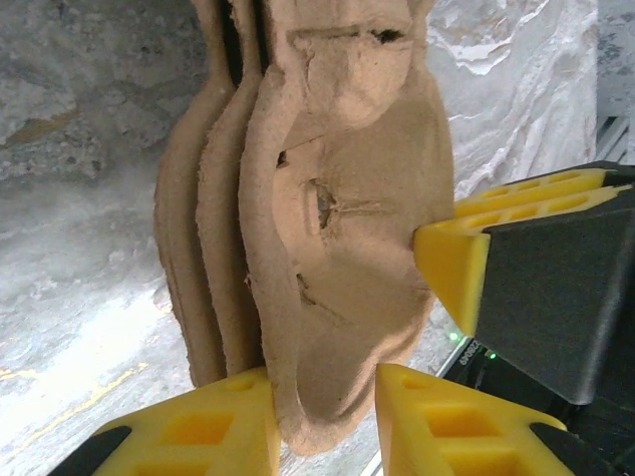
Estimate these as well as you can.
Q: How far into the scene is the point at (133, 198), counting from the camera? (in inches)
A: 5.2 inches
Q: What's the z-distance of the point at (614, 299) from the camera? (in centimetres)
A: 9.6 centimetres
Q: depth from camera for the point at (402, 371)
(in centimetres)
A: 8.3 centimetres
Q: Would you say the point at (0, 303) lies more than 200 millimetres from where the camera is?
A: no
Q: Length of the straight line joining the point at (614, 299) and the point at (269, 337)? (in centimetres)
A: 8.5 centimetres
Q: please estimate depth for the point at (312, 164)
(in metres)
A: 0.149 metres
